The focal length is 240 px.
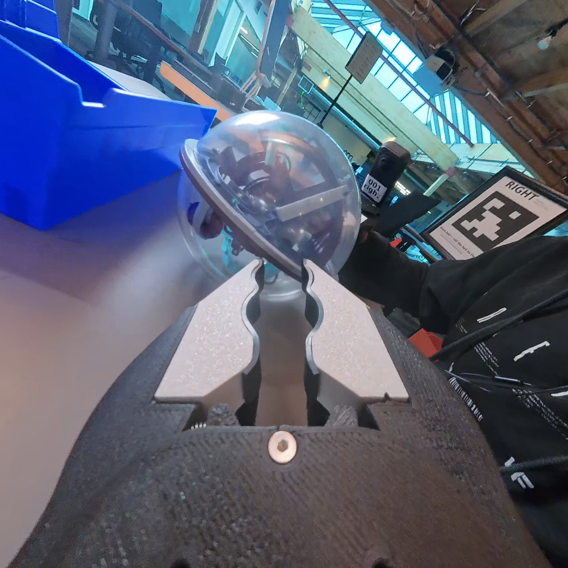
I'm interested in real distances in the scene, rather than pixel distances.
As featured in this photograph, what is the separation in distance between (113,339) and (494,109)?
21.137ft

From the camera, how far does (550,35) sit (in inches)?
109.90

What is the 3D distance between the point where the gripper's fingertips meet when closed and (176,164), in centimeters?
28.7

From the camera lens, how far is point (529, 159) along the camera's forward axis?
14.925 ft

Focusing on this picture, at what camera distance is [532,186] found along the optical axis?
69.9 centimetres

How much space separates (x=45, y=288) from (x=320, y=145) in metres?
0.194

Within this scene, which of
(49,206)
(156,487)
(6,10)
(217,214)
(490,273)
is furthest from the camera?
(490,273)

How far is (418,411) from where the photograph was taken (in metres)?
0.061

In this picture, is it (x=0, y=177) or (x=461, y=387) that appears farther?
(x=461, y=387)

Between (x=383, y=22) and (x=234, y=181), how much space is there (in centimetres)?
590.2

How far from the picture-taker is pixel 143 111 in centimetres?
18.1

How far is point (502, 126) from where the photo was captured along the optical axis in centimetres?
435.1

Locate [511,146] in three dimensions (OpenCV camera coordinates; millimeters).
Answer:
(4293, -2588, 4488)

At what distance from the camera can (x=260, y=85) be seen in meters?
1.107

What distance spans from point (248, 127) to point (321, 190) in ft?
0.205

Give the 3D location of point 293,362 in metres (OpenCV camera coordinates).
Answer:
(0.009, 0.072, 0.218)

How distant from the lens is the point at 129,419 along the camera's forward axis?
58 mm

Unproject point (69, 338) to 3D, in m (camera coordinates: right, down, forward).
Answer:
(-0.117, 0.030, 0.130)

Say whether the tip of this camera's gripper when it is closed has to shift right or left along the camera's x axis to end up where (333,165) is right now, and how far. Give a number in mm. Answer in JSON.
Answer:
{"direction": "right", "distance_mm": 34}

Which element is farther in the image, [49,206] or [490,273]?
[490,273]

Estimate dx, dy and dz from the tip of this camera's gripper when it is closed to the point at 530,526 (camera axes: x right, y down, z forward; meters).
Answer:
(0.193, 0.204, 0.034)

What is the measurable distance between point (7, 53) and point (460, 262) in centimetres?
55.8

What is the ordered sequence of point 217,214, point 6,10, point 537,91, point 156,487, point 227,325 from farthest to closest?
1. point 537,91
2. point 6,10
3. point 217,214
4. point 227,325
5. point 156,487

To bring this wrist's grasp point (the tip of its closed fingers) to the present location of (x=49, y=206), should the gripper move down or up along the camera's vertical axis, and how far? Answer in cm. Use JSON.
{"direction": "up", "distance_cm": 3.6}

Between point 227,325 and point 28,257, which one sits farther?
point 28,257

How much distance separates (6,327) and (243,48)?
651.6 centimetres

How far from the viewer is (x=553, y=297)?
270 millimetres
